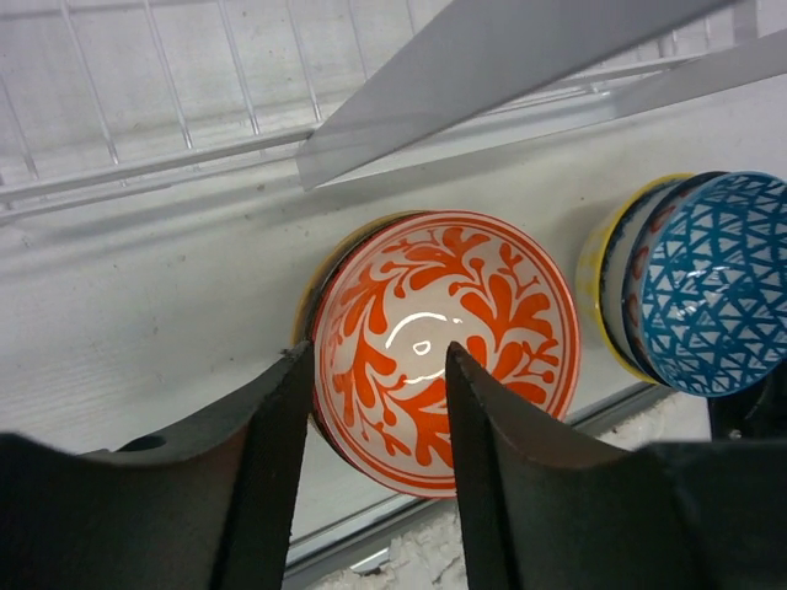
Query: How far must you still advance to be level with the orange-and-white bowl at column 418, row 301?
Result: 7.0 cm
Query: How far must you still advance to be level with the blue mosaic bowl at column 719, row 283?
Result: 11.9 cm
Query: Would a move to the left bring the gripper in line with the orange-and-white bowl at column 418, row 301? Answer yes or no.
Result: No
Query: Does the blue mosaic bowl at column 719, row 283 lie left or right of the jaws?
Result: Right
